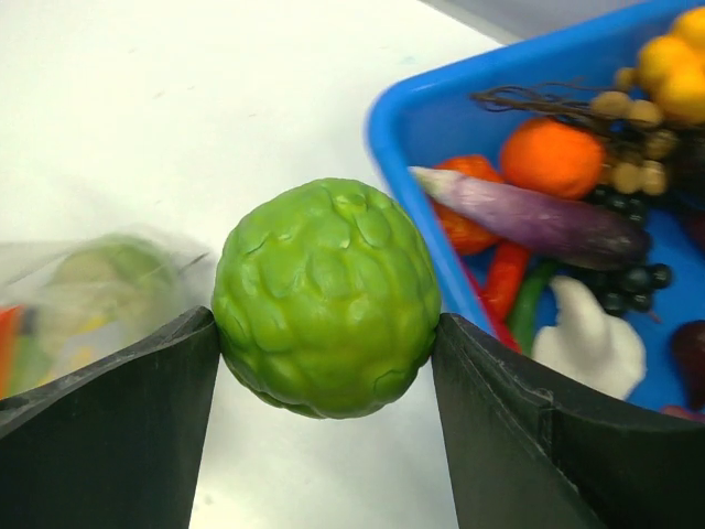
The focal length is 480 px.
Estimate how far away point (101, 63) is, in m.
0.508
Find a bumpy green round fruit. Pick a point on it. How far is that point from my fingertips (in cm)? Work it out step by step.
Where the fingertips would meet: pixel (325, 320), depth ≈ 14.9 cm
Bumpy green round fruit: pixel (326, 292), depth ≈ 11.8 cm
Forward = object depth - fingertip depth = 11.8 - 14.9 = -3.1 cm
Right of the fingertips ≈ 0.1 cm
Down from the fingertips ≈ -1.1 cm
Straight-line distance = sqrt(forward^2 + right^2 + down^2) = sqrt((-3.1)^2 + 0.1^2 + (-1.1)^2) = 3.3 cm
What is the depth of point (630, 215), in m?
0.355
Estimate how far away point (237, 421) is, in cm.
36.4
